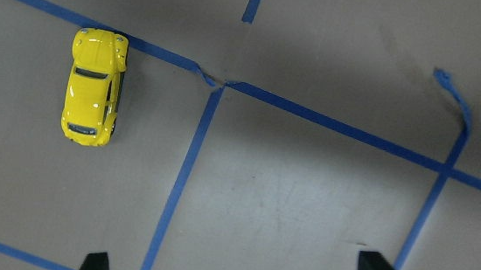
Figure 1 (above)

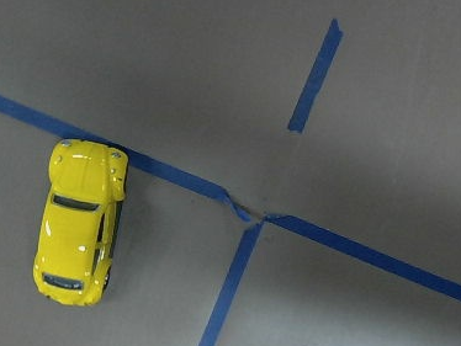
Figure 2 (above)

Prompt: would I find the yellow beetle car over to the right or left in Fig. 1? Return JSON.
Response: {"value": "left"}

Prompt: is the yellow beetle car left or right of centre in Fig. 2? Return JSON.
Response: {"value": "left"}

